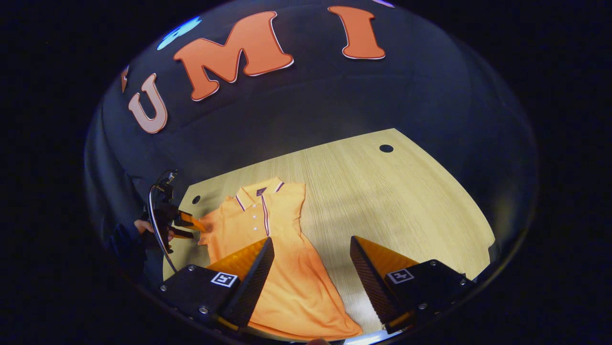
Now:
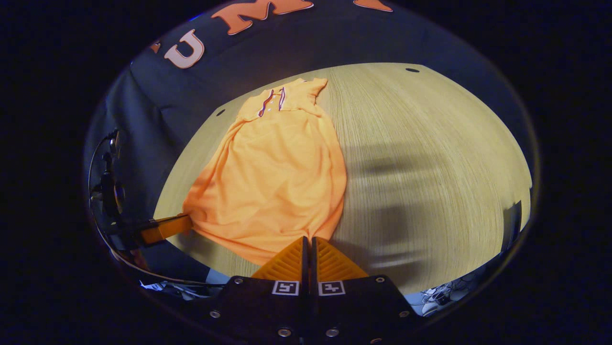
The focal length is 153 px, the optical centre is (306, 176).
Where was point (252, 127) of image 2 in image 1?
hidden
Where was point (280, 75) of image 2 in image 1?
[254, 158]
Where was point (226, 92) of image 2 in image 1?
[197, 170]
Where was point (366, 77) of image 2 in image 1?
[344, 178]
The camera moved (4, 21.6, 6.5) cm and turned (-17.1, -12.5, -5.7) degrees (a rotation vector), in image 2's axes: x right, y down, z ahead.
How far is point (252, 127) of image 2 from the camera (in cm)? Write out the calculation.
Match in image 1: hidden, so can't triangulate
Depth ≈ 31.0 cm
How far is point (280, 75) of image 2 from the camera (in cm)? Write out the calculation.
Match in image 1: (254, 158)
Lens distortion: too large to triangulate
Depth ≈ 53.6 cm
